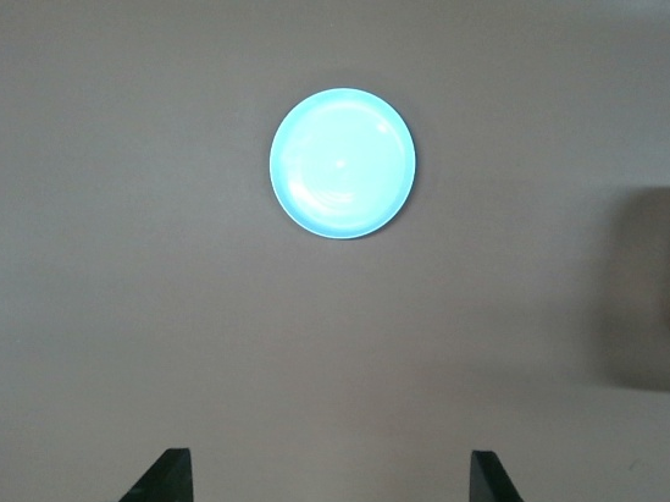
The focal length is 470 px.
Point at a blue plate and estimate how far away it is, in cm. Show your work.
Location: (341, 161)
Opposite edges: (342, 88), (342, 238)
Span in the image = 238 - 88 = 150 px
True span ≈ 18.7 cm
Depth = focal length · true span / span in the image = 470 · 18.7 / 150 = 58.6 cm
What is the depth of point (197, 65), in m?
0.614
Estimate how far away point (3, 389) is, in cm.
70.0
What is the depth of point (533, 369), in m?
0.622
